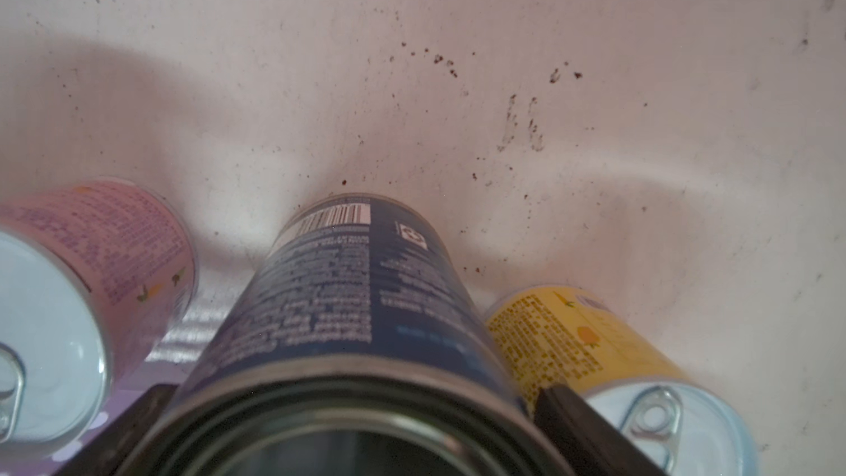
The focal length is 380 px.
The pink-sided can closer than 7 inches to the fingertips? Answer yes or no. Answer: yes
